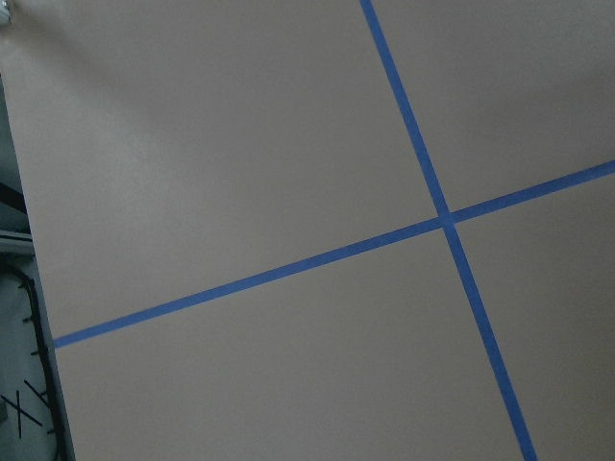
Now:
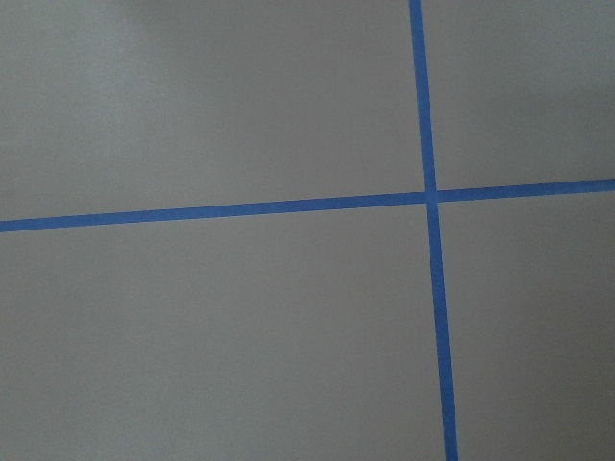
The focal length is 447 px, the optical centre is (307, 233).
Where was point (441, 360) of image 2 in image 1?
[498, 375]
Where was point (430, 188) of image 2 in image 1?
[442, 212]
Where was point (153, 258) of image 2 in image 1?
[204, 338]
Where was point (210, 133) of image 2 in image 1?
[229, 212]
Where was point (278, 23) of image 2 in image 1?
[266, 100]
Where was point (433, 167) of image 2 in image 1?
[441, 192]
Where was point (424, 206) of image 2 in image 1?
[441, 230]
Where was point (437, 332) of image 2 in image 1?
[487, 349]
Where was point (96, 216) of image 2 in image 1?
[146, 311]
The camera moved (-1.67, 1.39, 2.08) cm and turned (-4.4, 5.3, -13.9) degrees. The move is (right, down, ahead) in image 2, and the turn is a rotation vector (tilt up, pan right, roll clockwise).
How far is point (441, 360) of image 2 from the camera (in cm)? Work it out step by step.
In image 1: (498, 375)
Lens distortion: small
With the camera's turn undone = (498, 375) rotated by (4.4, -5.3, 13.9) degrees = (414, 369)
Shift in x = 414 − 441 = -27 px
Pixels from centre = 414 − 307 = 107 px
Depth = (focal length × move right − pixels from centre × move ahead) ÷ shift = (447 × (-1.67) − 107 × 2.08) ÷ (-27) = (-746.49 − 222.56) ÷ (-27) = -969.05 ÷ (-27) = 35.9 cm
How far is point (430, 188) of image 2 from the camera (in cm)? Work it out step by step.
In image 1: (442, 212)
Lens distortion: small
With the camera's turn undone = (442, 212) rotated by (4.4, -5.3, 13.9) degrees = (404, 206)
Shift in x = 404 − 430 = -26 px
Pixels from centre = 404 − 307 = 97 px
Depth = (focal length × move right − pixels from centre × move ahead) ÷ shift = (447 × (-1.67) − 97 × 2.08) ÷ (-26) = (-746.49 − 201.76) ÷ (-26) = -948.25 ÷ (-26) = 36.5 cm
